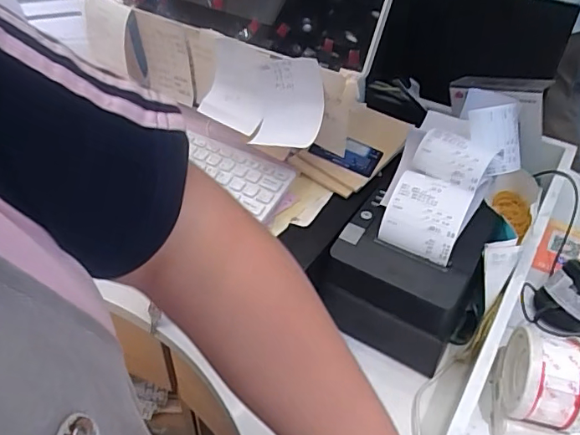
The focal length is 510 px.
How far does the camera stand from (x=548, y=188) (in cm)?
63.1

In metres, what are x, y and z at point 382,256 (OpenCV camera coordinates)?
(0.099, 0.041, 0.539)

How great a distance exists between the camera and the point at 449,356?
1.939 ft

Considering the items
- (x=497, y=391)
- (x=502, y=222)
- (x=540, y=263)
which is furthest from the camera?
(x=540, y=263)

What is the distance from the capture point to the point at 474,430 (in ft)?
1.746

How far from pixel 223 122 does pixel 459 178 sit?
272 mm

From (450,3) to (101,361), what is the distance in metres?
0.657

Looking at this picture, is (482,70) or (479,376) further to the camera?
(482,70)

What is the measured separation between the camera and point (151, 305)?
0.597 metres

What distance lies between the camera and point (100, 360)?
0.689 feet

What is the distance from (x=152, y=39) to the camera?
0.641 m

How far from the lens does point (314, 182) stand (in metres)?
0.631

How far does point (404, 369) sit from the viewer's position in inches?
22.48

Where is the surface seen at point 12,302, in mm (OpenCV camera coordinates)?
(-98, 30, 180)

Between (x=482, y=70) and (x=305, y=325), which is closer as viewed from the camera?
(x=305, y=325)

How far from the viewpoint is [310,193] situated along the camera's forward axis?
2.045 feet

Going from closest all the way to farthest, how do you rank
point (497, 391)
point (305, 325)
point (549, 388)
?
point (305, 325) < point (549, 388) < point (497, 391)

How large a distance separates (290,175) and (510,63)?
1.302 feet

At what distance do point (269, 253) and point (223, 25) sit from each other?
0.365m

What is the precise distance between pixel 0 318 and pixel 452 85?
66.9 cm

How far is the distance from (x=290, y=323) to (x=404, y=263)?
10.89 inches

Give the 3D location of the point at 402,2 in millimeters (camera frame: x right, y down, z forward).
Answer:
(154, -293, 691)

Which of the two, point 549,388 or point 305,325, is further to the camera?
point 549,388
